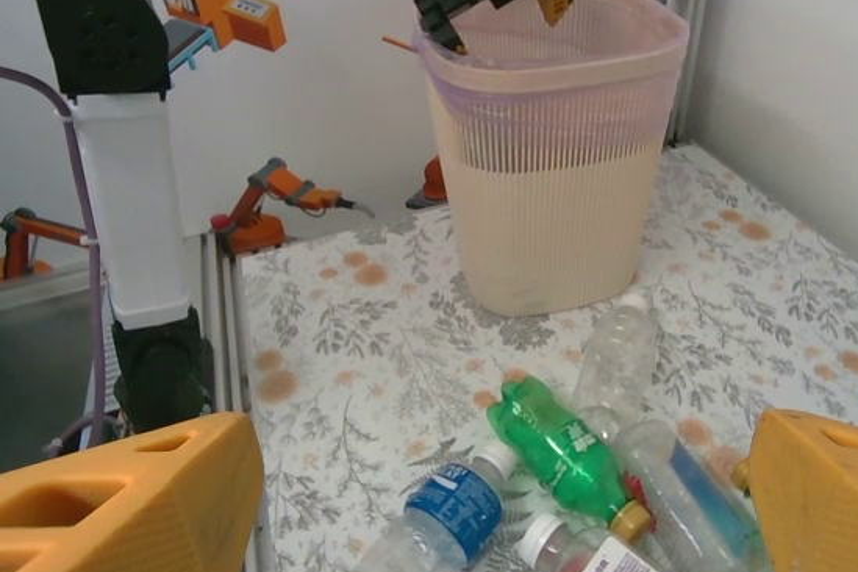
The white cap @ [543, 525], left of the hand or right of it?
Right, as far as I can tell.
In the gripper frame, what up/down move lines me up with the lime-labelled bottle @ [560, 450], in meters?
Move 0.311 m down.
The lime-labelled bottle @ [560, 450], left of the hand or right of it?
Right, as far as I can tell.
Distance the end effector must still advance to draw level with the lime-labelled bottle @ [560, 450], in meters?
0.289 m.
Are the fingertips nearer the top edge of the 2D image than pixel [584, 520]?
Yes.
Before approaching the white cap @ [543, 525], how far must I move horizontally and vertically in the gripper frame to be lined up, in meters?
Shift 0.030 m right and 0.335 m down.
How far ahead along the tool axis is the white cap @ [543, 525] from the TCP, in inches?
The white cap @ [543, 525]: 9.4 in.
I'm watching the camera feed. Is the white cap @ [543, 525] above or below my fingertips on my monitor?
In the photo, the white cap @ [543, 525] is below the fingertips.
